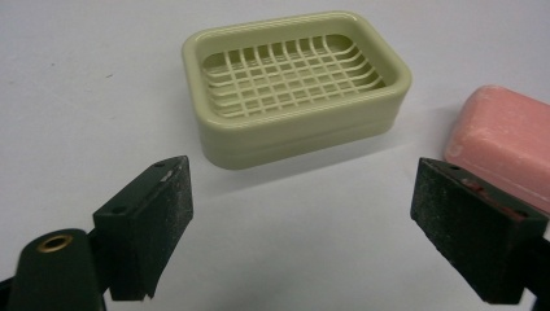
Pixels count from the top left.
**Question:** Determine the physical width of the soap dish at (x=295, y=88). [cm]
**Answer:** about 12.0 centimetres

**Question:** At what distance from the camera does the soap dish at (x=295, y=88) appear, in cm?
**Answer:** about 16.9 centimetres

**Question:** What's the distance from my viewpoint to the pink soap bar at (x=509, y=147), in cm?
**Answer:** about 13.7 centimetres

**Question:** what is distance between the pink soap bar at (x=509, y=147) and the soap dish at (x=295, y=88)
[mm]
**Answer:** about 113 millimetres

